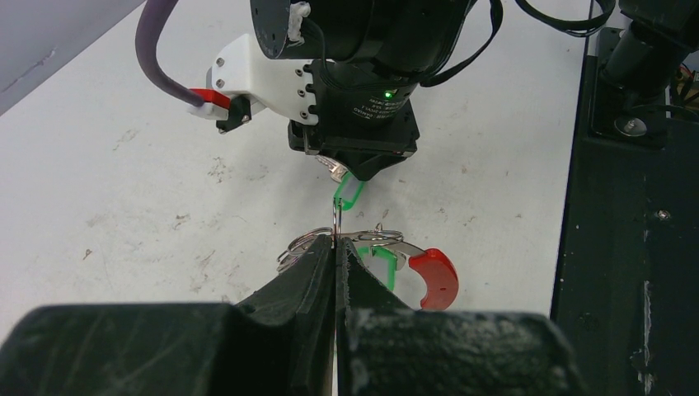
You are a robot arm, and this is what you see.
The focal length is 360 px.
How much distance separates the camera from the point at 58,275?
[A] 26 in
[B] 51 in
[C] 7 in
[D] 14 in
[D] 14 in
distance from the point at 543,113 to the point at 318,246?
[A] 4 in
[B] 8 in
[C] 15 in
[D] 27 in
[C] 15 in
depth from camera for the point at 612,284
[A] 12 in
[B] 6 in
[A] 12 in
